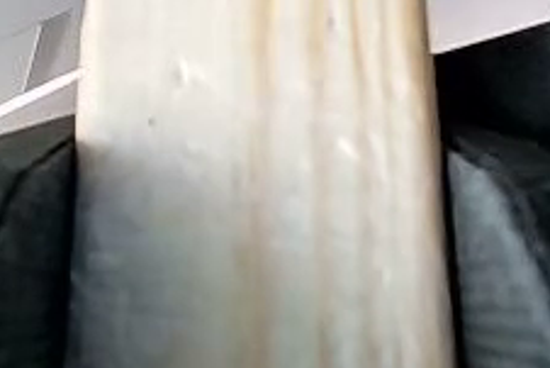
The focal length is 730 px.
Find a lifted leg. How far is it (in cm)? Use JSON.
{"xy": [254, 1], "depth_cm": 8.6}
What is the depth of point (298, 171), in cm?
7.9
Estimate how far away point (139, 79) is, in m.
0.084
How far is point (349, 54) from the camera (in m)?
0.084
